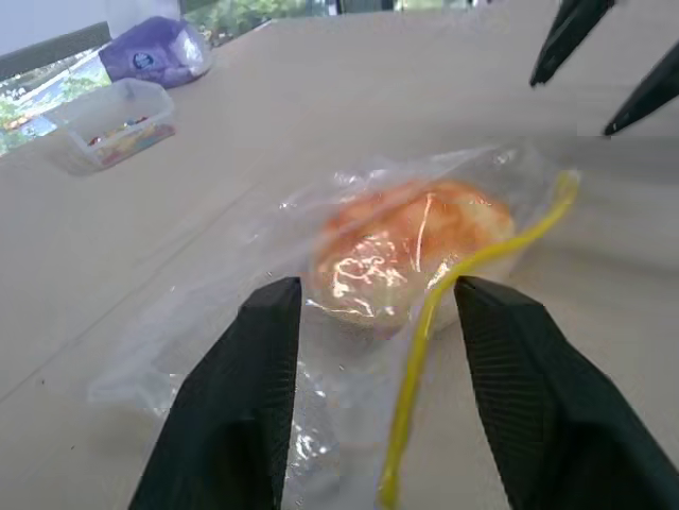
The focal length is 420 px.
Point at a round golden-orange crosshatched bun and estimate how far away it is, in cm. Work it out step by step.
Position in the image: (397, 238)
Endpoints: (321, 305), (469, 186)
Size in pixels = sqrt((469 - 321)^2 + (305 - 186)^2) = 190 px
True size ≈ 8.8 cm
Depth = focal length * true size / size in pixels = 420 * 8.8 / 190 = 19.5 cm
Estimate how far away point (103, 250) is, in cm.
26.2
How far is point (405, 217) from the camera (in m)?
0.18
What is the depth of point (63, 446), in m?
0.16
